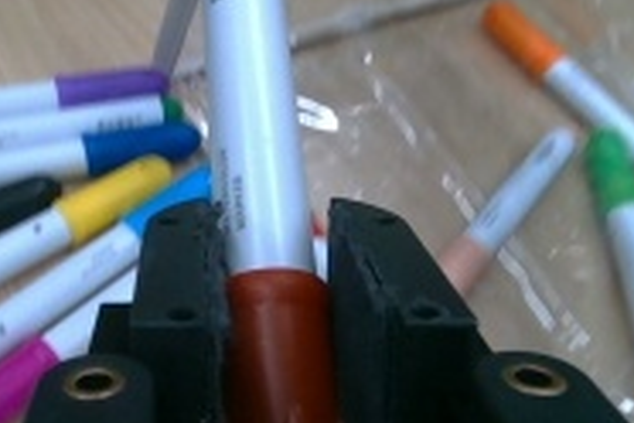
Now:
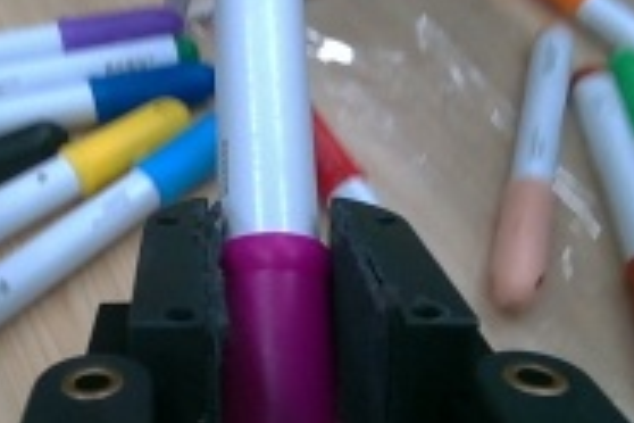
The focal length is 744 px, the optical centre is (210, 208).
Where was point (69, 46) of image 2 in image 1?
[65, 102]
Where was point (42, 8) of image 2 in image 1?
[41, 63]
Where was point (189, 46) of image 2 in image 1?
[174, 105]
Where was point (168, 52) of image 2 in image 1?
[155, 111]
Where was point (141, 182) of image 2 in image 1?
[126, 235]
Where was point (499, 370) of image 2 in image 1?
on the gripper
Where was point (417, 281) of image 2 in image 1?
on the gripper
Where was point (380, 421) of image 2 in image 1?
on the gripper
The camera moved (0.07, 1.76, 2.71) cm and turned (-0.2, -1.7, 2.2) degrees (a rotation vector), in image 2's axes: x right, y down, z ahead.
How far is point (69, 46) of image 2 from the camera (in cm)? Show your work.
Match in image 1: (65, 102)
Lens distortion: small
With the camera's turn undone = (65, 102) rotated by (0.2, 1.7, -2.2) degrees = (84, 105)
Disparity in y = 105 − 46 = 59 px
Pixels from centre = 105 − 208 = -103 px
Depth = (focal length × move down − pixels from centre × move ahead) / disparity = (744 × 1.76 − (-103) × 2.71) / 59 = (1309.44 − (-279.13)) / 59 = 1588.57 / 59 = 26.9 cm
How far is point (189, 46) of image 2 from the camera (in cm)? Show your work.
Match in image 1: (174, 105)
Lens distortion: small
With the camera's turn undone = (174, 105) rotated by (0.2, 1.7, -2.2) degrees = (192, 103)
Disparity in y = 103 − 46 = 57 px
Pixels from centre = 103 − 208 = -105 px
Depth = (focal length × move down − pixels from centre × move ahead) / disparity = (744 × 1.76 − (-105) × 2.71) / 57 = (1309.44 − (-284.55)) / 57 = 1593.99 / 57 = 28.0 cm
